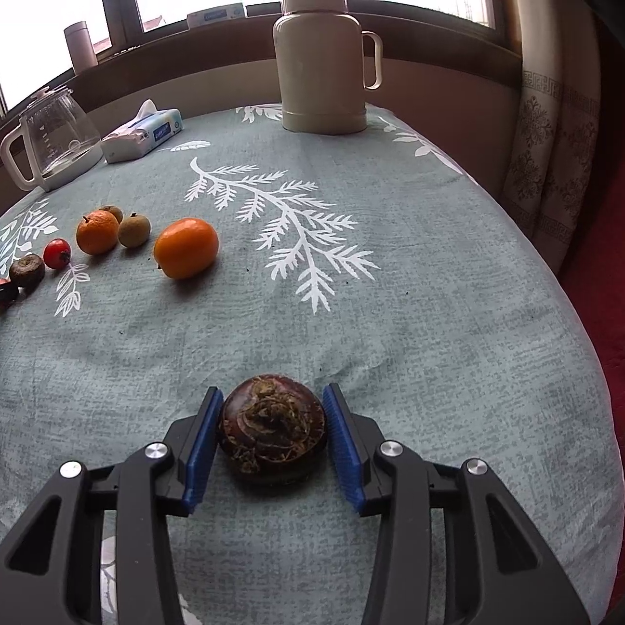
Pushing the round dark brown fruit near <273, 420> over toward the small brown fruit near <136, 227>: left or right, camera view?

left

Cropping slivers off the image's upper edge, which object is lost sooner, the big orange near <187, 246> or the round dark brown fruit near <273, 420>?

the big orange

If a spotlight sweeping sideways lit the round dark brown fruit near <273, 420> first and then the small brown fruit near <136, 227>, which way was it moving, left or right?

left

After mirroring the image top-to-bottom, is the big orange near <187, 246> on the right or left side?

left

